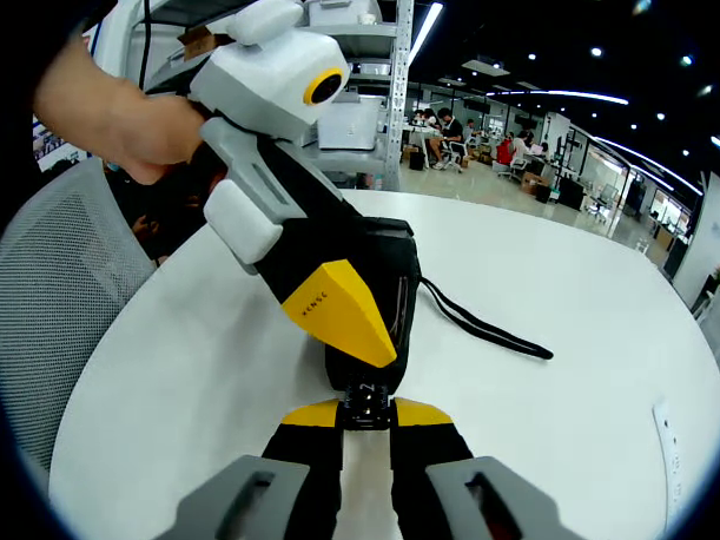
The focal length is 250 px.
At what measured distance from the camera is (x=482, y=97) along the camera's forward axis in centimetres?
441.2

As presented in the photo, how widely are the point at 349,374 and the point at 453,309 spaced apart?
11.3 centimetres

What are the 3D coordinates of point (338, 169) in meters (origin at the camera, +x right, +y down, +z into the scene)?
(-0.080, -0.374, 0.869)

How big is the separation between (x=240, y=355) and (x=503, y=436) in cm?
18.2

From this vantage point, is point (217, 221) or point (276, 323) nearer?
point (217, 221)

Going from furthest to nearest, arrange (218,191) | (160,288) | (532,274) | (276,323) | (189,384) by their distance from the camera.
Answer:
1. (532,274)
2. (160,288)
3. (276,323)
4. (189,384)
5. (218,191)

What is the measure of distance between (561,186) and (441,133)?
2482 mm

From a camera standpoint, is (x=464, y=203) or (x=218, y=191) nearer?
(x=218, y=191)

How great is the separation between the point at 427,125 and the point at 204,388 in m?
4.631

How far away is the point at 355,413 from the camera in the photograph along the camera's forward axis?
0.328ft

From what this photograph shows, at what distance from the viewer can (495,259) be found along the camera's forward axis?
0.267 m

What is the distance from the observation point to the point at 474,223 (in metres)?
0.352

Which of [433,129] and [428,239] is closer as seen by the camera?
[428,239]

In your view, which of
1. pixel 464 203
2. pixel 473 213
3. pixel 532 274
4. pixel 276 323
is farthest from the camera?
pixel 464 203

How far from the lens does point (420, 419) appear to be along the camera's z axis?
0.078m

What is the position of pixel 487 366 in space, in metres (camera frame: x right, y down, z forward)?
(0.091, 0.068, 0.152)

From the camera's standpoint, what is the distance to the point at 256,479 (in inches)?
1.75

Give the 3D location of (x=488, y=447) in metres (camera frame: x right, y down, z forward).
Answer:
(0.074, 0.103, 0.103)

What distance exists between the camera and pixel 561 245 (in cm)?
32.6

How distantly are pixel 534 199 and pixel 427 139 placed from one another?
6.805ft

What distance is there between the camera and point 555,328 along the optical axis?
178 mm

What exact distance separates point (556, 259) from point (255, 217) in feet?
1.257

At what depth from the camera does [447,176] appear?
3.633 metres
